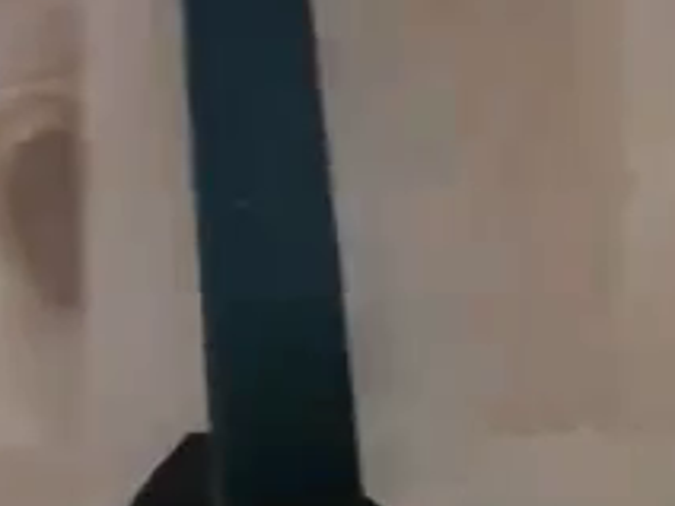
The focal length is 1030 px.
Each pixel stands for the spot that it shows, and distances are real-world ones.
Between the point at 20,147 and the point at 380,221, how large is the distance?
48mm

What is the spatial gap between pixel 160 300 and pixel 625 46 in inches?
2.80

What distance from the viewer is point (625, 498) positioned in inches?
5.01

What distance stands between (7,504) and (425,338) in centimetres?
5.5

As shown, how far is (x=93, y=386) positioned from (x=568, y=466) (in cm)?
5.8

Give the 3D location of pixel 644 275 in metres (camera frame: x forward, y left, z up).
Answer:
(0.137, -0.037, -0.003)

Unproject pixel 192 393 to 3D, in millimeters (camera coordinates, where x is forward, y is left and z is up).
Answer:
(125, 18, -17)

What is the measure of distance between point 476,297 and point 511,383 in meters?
0.01

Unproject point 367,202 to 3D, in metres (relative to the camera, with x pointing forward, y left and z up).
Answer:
(0.137, -0.003, 0.006)

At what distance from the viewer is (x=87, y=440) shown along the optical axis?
0.12 meters

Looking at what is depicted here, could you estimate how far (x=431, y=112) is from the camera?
0.465 feet

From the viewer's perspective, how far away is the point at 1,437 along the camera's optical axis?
4.76 inches

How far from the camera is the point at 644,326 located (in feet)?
0.44

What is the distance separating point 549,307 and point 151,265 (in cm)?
5.0

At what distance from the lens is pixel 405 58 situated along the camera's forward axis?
0.14 metres

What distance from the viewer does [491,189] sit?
0.14 metres

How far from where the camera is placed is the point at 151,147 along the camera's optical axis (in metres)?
0.14

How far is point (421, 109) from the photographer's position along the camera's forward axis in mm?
142
